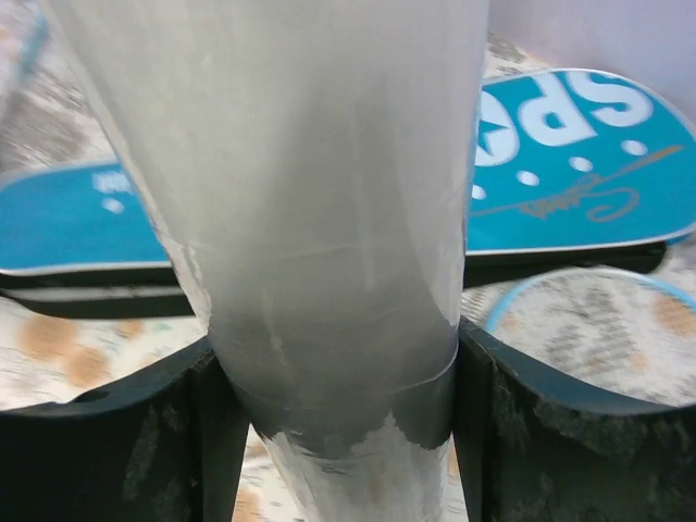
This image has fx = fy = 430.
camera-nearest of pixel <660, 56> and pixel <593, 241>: Pixel <593, 241>.
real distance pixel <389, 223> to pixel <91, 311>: 0.328m.
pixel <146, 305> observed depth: 0.326m.
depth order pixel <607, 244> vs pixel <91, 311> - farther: Pixel <607, 244>.
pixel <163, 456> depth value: 0.074m.
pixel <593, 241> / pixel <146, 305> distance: 0.388m.
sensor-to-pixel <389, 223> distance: 0.062m.
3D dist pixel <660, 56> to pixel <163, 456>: 0.606m.
